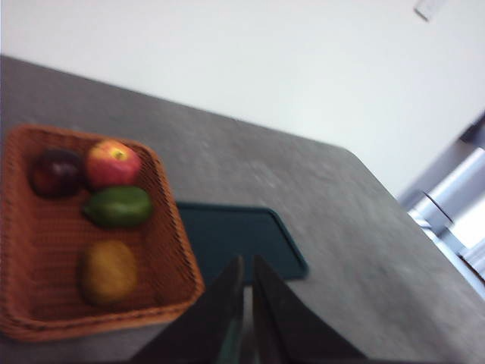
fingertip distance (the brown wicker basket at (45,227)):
375 mm
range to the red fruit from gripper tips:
381 mm
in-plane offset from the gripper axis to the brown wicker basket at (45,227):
241 mm to the left; 122 mm down
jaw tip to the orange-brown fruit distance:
282 mm
